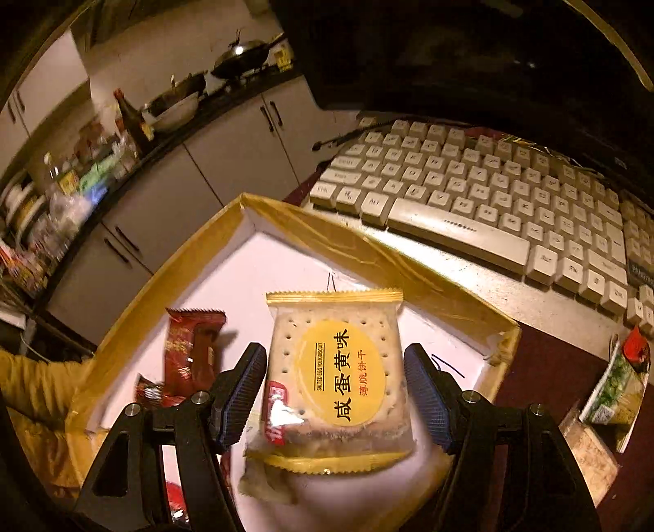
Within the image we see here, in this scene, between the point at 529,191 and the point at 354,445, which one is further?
the point at 529,191

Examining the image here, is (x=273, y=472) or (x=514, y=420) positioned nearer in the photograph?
(x=514, y=420)

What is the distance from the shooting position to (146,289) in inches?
6.74

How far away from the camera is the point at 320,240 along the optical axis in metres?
0.18

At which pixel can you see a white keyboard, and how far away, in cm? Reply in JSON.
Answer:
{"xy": [491, 197], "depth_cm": 15.6}

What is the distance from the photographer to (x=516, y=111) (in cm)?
14.3

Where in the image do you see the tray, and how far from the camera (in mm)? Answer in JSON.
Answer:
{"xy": [368, 246], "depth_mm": 147}

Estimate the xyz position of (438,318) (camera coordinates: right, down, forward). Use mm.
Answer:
(62, 22, 138)

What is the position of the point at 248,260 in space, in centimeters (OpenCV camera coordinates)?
(-7.4, -1.9, 21.5)

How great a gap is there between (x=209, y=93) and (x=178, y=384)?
131.0 cm

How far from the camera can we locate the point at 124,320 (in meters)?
0.16

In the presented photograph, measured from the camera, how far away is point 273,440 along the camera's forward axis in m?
0.10

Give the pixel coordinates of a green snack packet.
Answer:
[613, 385]

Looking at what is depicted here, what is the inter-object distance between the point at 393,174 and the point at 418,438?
188 mm

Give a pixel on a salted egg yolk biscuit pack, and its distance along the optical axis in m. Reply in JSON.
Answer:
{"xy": [339, 377], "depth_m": 0.114}

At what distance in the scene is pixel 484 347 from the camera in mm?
120

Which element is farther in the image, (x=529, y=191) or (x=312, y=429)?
(x=529, y=191)

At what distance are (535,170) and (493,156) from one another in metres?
0.04

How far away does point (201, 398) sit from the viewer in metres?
0.07

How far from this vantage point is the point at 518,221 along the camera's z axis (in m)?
0.14

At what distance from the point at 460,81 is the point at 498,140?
6.5 cm
